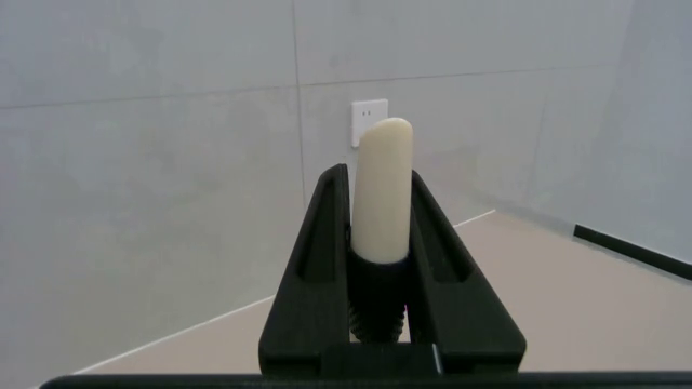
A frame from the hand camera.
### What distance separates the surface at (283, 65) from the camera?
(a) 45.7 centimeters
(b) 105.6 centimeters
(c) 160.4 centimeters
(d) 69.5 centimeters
a

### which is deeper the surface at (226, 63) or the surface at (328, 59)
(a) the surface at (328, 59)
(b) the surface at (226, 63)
a

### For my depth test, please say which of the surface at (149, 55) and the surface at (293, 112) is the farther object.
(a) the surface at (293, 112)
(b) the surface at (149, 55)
a

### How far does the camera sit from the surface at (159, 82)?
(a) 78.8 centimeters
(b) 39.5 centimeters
b

